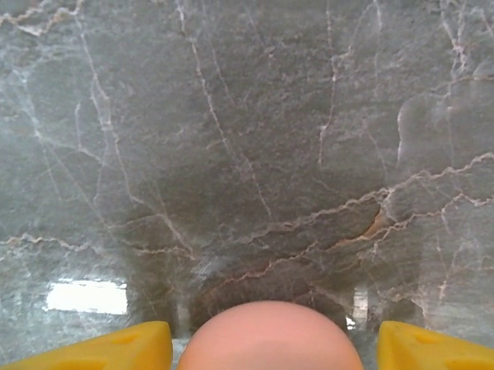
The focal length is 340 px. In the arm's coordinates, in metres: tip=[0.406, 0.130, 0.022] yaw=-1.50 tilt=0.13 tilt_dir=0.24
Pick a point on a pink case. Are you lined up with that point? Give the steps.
Pink case: at (269, 369)
Spot straight below the gripper: (274, 336)
Error right in the picture ≈ -0.001 m
Error up in the picture ≈ 0.004 m
Picture right, in the arm's axes = (cos(yaw), sin(yaw)) = (cos(-1.50), sin(-1.50)) = (0.071, -0.997)
Picture up, in the arm's axes = (-sin(yaw), cos(yaw)) = (0.997, 0.071)
Move = error right × picture right + error up × picture up = -0.001 × (0.071, -0.997) + 0.004 × (0.997, 0.071) = (0.004, 0.001) m
Goal = tip + move = (0.406, 0.130) + (0.004, 0.001) = (0.410, 0.131) m
Length of the move = √(0.004² + 0.001²) = 0.004 m
Lined up (within 0.02 m)? 0.004 < 0.02, so yes
